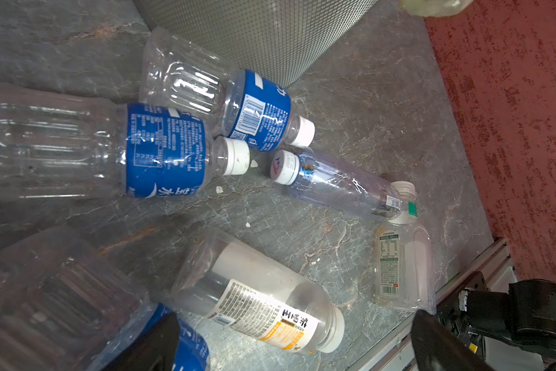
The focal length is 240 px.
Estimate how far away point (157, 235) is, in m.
0.20
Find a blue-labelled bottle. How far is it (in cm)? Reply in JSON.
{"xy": [191, 80], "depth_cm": 17.9}
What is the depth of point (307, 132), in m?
0.25
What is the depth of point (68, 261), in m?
0.12
